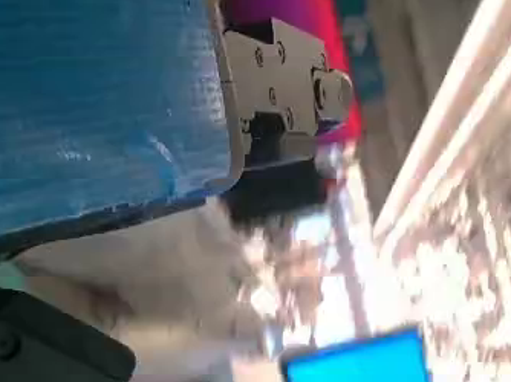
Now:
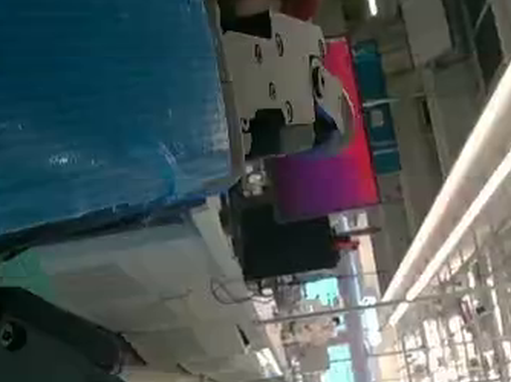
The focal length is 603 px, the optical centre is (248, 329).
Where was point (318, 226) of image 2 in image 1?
[305, 167]
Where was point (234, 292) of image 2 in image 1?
[226, 240]
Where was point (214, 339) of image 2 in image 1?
[207, 286]
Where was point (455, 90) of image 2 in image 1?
[439, 3]
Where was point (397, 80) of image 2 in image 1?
out of view
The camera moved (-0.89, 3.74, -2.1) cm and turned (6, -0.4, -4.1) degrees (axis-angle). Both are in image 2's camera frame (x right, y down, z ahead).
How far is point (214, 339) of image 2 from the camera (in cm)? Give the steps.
Same point in image 1: (207, 286)
Lens distortion: small
Corrected for the turn = (207, 286) rotated by (-6, 0.4, 4.1) degrees = (212, 347)
Shift in y = 347 - 339 = 8 px, too small to triangulate
Depth ~ 332.5 cm
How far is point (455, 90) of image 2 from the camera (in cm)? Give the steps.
Same point in image 1: (439, 3)
Lens distortion: small
Corrected for the turn = (439, 3) rotated by (-6, 0.4, 4.1) degrees = (454, 93)
Shift in y = 93 - 90 = 3 px, too small to triangulate
Depth ~ 474.0 cm
